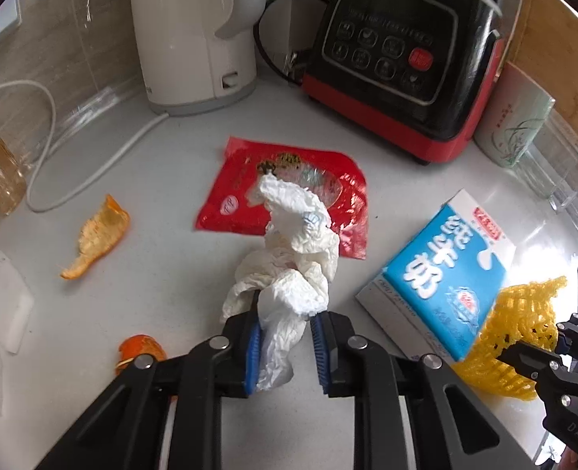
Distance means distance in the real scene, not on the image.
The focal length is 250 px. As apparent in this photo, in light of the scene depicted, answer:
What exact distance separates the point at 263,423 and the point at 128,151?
0.875 ft

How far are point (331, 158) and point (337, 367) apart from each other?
0.16 meters

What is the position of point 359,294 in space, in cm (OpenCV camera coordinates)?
(4.0, 3.4, 13.5)

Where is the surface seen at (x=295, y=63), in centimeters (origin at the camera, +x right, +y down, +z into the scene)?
(1.0, -22.7, 27.0)

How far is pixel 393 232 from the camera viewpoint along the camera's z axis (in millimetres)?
169

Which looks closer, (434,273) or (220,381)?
(220,381)

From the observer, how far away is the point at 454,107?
15.2 centimetres

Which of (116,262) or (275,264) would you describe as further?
(116,262)

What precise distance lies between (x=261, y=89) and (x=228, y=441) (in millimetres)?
350

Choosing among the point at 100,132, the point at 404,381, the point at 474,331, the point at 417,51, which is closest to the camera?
the point at 404,381

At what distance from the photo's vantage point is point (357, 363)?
7.0cm

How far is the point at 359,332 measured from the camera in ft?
0.43

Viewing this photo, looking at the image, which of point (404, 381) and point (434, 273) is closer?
point (404, 381)

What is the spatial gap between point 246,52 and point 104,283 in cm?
26.2

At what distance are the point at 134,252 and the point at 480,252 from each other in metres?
0.23

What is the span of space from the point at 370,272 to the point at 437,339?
6.7cm

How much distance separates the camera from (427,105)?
0.16 metres

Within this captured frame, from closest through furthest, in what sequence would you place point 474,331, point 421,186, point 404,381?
point 404,381, point 474,331, point 421,186

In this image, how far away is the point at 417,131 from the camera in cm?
18.3

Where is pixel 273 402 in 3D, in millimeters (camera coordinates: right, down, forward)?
(-8, 89, 109)

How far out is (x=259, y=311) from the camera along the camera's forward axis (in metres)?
0.09

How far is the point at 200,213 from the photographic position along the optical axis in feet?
0.55

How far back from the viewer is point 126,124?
23.8 centimetres
